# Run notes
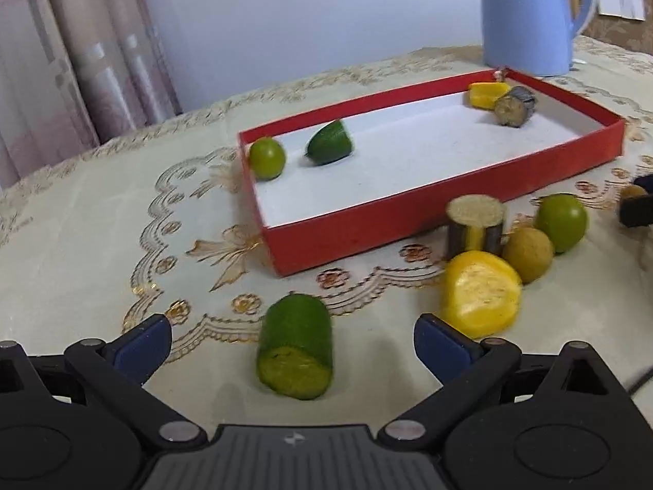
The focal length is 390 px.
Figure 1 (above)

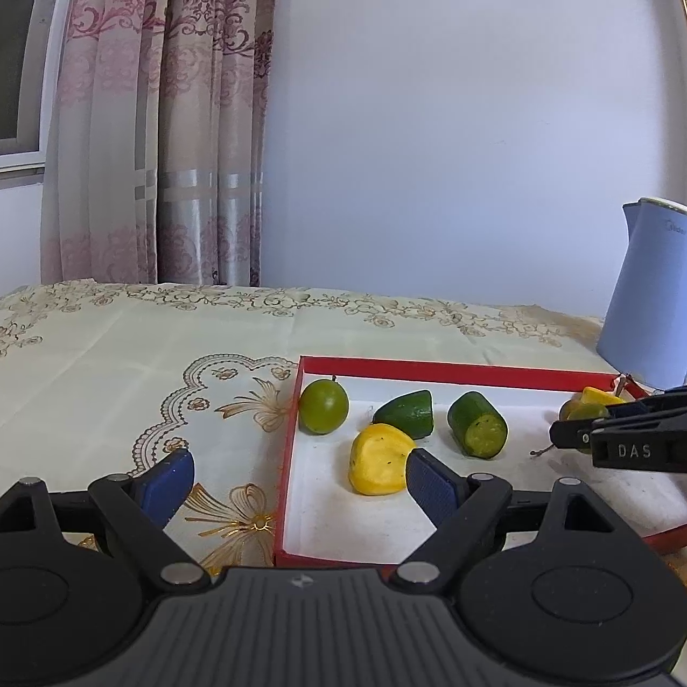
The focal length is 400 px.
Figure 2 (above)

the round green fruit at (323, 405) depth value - 259 mm.
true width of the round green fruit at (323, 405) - 34 mm.
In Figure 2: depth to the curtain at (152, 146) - 720 mm.
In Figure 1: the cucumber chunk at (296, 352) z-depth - 149 mm.
